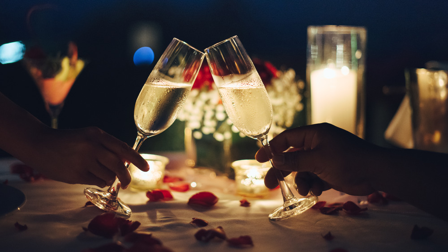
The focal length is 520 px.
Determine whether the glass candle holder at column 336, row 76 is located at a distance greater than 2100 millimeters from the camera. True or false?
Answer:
false
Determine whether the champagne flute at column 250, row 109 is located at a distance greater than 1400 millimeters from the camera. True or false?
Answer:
false
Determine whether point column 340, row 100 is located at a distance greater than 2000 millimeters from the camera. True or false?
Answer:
false
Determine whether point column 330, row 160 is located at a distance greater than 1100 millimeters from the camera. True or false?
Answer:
false
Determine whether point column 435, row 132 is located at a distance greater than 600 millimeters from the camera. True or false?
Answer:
true
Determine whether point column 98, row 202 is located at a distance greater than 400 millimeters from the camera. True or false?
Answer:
true
